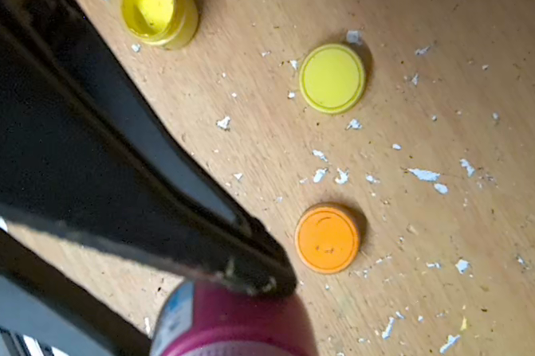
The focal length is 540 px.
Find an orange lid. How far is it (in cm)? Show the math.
Location: (325, 229)
Edges: (328, 205), (328, 273)
Apparent span = 273 − 205 = 68 px
True span ≈ 3.3 cm
Depth = focal length × true span / apparent span = 540 × 3.3 / 68 = 26.2 cm
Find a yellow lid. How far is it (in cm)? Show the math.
Location: (331, 70)
Edges: (300, 78), (365, 78)
Apparent span = 365 − 300 = 65 px
True span ≈ 3.2 cm
Depth = focal length × true span / apparent span = 540 × 3.2 / 65 = 26.6 cm
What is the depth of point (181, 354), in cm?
8.1
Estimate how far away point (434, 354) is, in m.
0.270
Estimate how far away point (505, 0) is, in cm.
25.1
